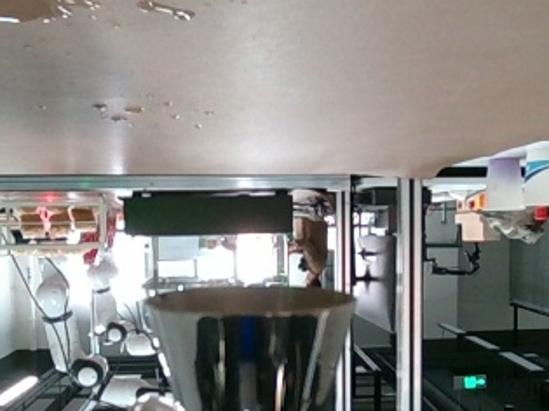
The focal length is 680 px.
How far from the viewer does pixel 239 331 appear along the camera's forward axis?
0.384 feet

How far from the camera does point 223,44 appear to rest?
0.38 metres

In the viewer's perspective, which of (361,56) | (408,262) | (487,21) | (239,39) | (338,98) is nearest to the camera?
(487,21)

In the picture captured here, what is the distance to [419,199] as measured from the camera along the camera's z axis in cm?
128.1

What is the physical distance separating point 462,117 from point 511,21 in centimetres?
31.2

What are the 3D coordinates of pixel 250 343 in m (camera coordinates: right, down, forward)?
(-0.004, 0.024, 0.117)

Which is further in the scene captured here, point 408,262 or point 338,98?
point 408,262

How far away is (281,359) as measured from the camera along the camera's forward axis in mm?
118

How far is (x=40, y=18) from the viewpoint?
1.080 ft

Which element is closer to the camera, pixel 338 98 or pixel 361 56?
pixel 361 56

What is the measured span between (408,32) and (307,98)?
19.1cm

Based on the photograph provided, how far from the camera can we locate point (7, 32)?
1.152 ft

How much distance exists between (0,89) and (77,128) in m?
0.19

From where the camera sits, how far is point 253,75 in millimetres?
456

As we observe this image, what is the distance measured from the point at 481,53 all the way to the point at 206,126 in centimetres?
33.7

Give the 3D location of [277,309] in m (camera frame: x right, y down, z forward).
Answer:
(0.001, 0.019, 0.122)

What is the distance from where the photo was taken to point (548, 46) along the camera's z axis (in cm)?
38.4

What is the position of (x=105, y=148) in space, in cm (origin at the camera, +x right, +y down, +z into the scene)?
(-21.5, -7.1, 88.3)

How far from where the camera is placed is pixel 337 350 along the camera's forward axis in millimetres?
128

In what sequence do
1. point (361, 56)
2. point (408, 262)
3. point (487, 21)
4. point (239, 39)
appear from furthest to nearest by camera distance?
1. point (408, 262)
2. point (361, 56)
3. point (239, 39)
4. point (487, 21)

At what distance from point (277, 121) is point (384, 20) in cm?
32.6
